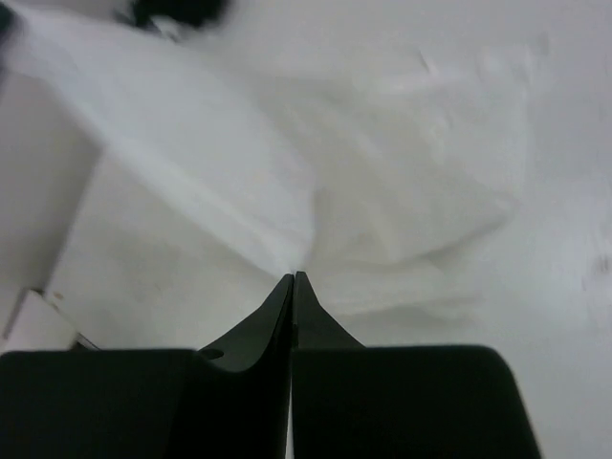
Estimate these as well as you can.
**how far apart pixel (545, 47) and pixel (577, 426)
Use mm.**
288

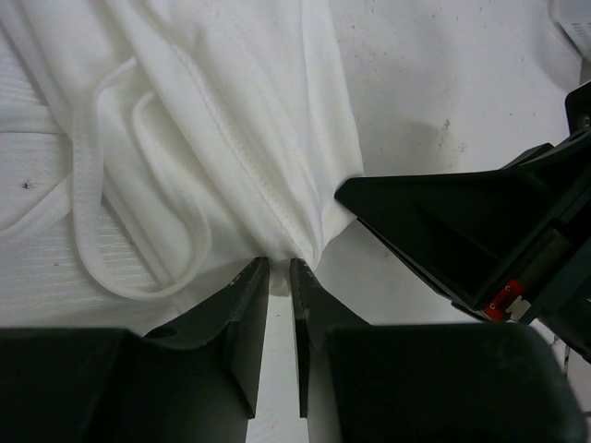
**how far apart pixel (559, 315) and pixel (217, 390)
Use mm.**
173

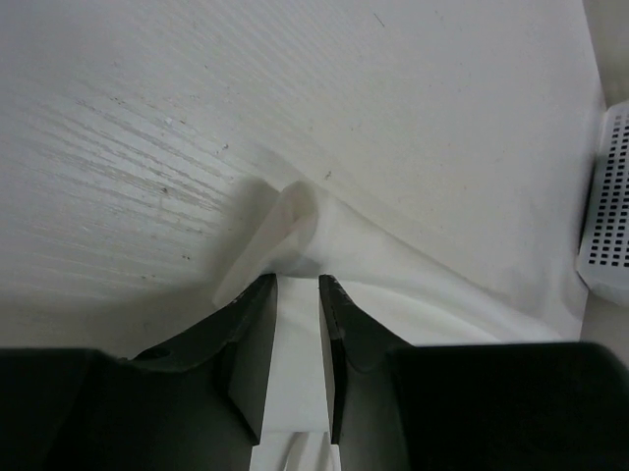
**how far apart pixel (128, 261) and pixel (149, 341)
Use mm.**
29

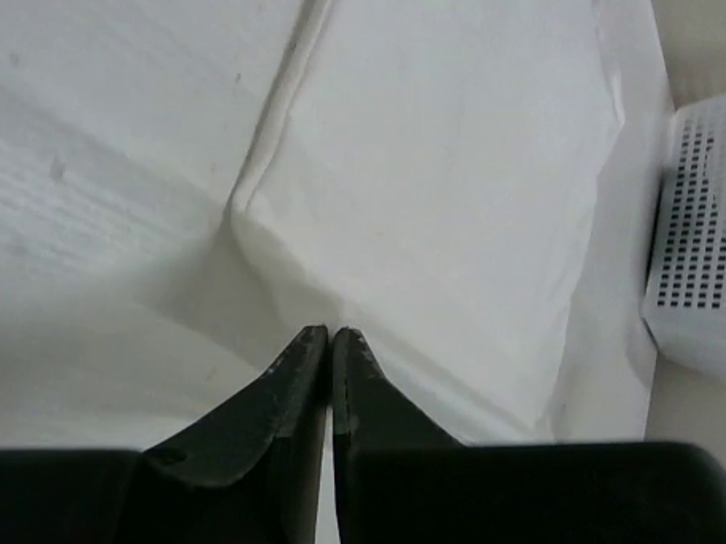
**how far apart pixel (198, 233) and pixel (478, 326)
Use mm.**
231

